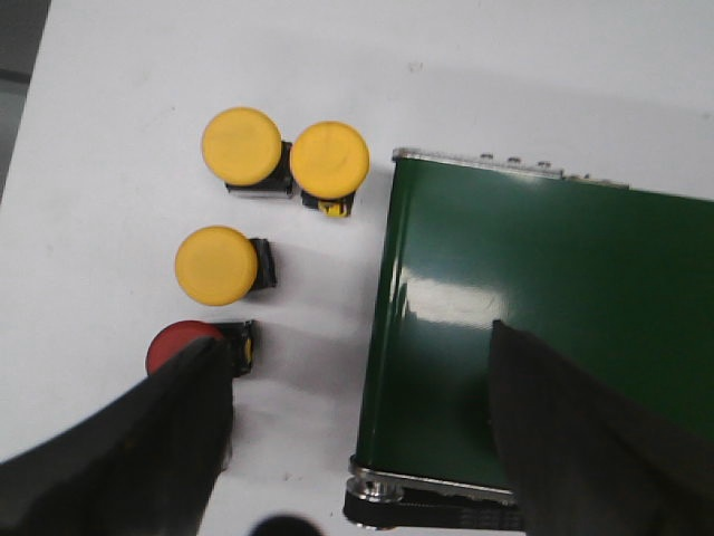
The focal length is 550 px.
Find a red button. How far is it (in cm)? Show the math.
Pixel: (176, 335)
Edge pixels: (146, 356), (210, 324)
Apparent size = sqrt((210 - 146)**2 + (356 - 324)**2) = 72 px
Physical size ~ 3.2 cm
Depth = focal length * physical size / apparent size = 550 * 3.2 / 72 = 24.4 cm
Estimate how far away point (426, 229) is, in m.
0.262
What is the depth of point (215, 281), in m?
0.254
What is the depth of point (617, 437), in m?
0.074
